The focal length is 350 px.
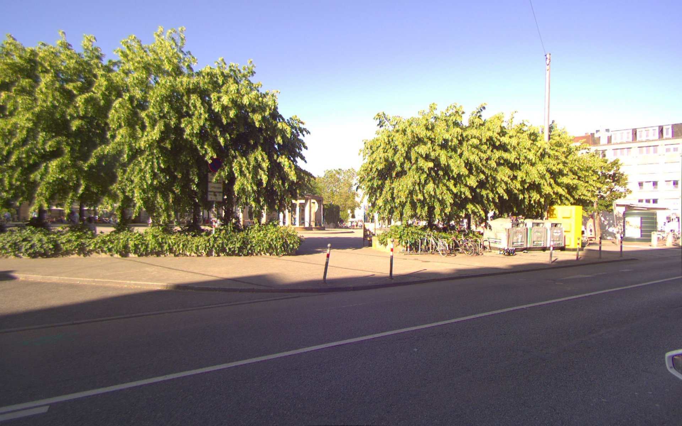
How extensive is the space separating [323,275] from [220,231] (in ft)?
18.5

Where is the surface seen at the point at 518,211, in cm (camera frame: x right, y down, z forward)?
(985, -23, 1971)

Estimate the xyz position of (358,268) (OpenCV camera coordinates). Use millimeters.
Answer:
(465, 1609, 11019)

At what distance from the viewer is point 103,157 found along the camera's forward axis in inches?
466

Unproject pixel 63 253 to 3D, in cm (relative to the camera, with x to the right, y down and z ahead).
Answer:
(-986, 128, 1229)

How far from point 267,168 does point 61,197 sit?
7.03m

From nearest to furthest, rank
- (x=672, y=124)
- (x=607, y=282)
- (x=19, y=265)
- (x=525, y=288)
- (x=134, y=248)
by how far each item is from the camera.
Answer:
(x=525, y=288) < (x=607, y=282) < (x=19, y=265) < (x=134, y=248) < (x=672, y=124)

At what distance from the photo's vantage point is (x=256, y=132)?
13669mm

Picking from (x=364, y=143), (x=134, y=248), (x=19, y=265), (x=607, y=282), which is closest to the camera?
(x=607, y=282)

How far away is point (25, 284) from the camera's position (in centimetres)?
791

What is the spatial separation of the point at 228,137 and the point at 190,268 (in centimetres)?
535

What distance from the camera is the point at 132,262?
10.9m

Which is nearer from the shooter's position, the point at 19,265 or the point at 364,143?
the point at 19,265

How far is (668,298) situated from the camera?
269 inches

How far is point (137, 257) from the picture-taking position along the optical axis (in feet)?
38.6

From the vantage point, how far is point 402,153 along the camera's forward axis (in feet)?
52.7

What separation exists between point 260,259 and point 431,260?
20.3ft

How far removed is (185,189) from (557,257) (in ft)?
51.3

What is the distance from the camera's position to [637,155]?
215ft

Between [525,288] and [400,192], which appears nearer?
[525,288]

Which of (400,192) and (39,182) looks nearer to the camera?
(39,182)

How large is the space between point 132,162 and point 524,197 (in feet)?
59.4

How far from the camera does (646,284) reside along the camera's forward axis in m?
8.49
